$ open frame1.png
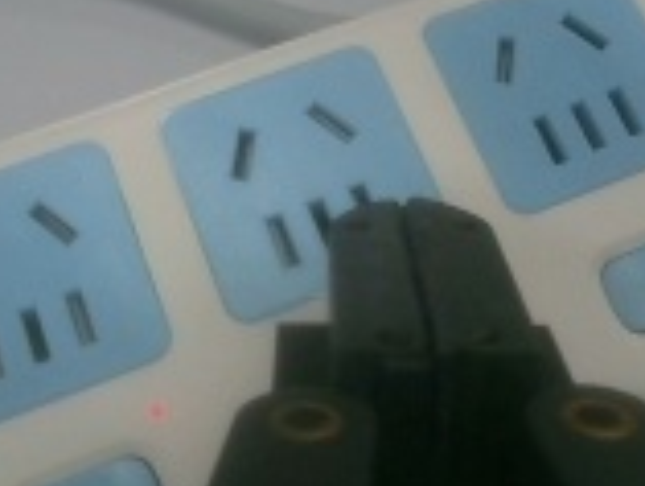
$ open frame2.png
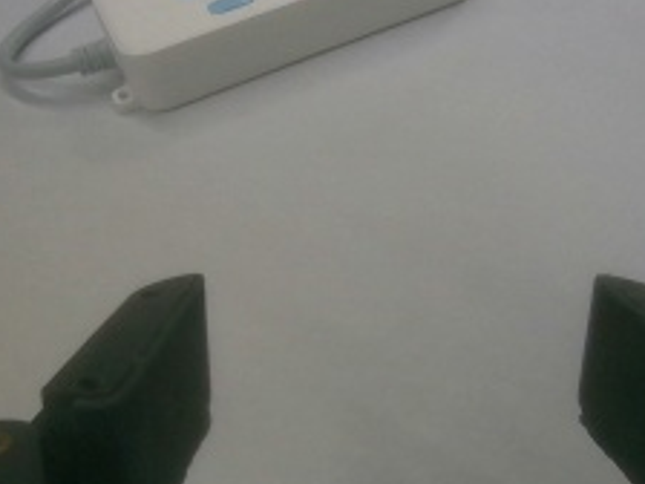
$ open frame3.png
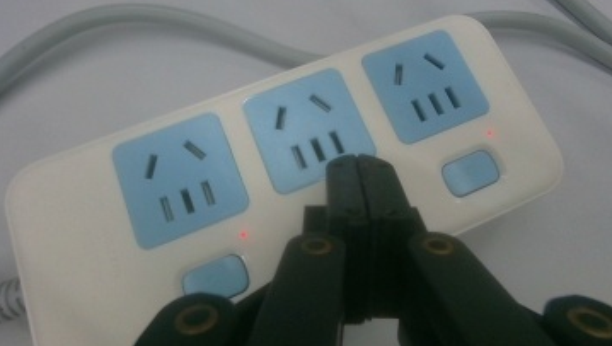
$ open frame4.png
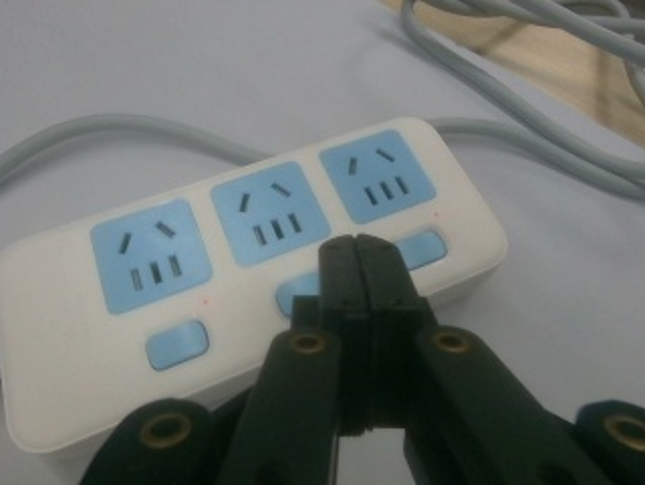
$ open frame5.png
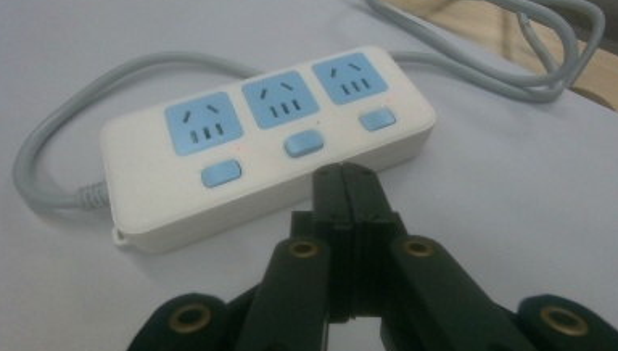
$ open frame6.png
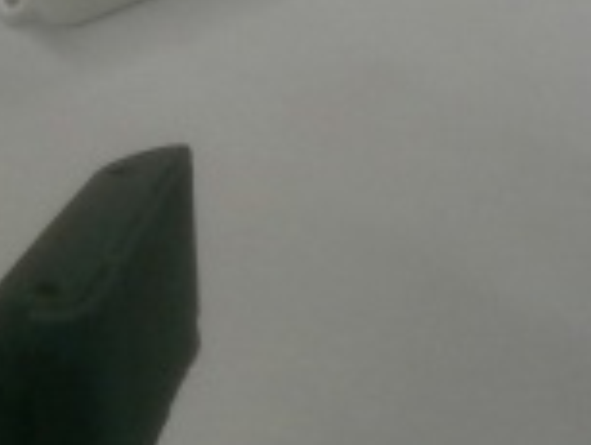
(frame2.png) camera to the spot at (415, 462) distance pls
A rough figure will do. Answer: 161 mm
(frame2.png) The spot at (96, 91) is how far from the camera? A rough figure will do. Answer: 290 mm
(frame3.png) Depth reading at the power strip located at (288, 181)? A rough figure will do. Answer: 115 mm
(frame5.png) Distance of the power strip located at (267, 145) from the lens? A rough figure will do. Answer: 174 mm
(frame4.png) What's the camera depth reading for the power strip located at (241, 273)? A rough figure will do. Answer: 144 mm
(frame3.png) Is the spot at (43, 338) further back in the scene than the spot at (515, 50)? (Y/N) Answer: N
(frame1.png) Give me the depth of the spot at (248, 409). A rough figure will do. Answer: 74 mm
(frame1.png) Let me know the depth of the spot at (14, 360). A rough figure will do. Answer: 121 mm
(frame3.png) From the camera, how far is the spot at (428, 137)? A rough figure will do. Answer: 118 mm
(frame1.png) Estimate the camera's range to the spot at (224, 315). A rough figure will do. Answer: 124 mm
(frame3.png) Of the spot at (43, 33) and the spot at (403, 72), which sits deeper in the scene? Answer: the spot at (43, 33)
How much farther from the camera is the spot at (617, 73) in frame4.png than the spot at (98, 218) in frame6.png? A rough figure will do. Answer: 188 mm
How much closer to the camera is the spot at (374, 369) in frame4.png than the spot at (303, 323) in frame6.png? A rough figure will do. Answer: 121 mm
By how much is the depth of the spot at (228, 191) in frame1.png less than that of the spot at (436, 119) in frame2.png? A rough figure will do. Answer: 121 mm
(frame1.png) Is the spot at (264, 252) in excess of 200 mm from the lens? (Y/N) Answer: N
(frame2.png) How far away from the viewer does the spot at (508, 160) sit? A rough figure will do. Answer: 230 mm
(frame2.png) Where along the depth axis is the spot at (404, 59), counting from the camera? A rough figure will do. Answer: 278 mm
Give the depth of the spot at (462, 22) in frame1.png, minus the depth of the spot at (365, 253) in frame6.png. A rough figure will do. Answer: -70 mm
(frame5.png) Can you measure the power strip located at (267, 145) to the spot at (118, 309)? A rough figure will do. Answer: 103 mm
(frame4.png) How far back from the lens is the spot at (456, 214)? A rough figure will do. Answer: 159 mm
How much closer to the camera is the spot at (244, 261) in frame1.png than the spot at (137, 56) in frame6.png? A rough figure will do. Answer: 119 mm
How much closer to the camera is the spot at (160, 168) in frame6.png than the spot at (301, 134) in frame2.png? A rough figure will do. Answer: 159 mm
